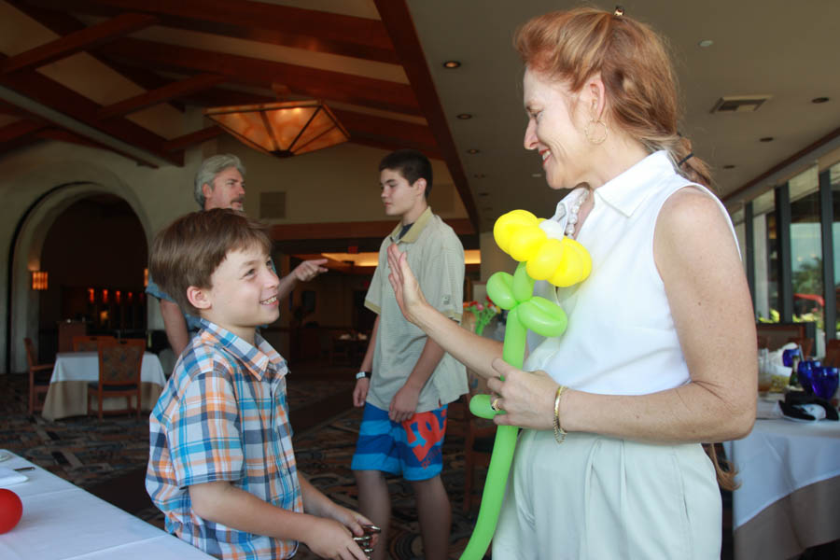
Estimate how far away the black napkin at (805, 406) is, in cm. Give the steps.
Edge pixels: (779, 408), (839, 412)
Real size ≈ 20.8 cm
Apparent size = √((839 − 779)² + (412 − 408)²) = 60 px
Focal length ≈ 610 px
Depth = focal length × real size ÷ apparent size = 610 × 20.8 ÷ 60 = 211.5 cm
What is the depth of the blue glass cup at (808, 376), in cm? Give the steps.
Edge pixels: (810, 359), (803, 390)
Real size ≈ 11.6 cm
Apparent size = √((810 − 803)² + (390 − 359)²) = 32 px
Depth = focal length × real size ÷ apparent size = 610 × 11.6 ÷ 32 = 221.1 cm
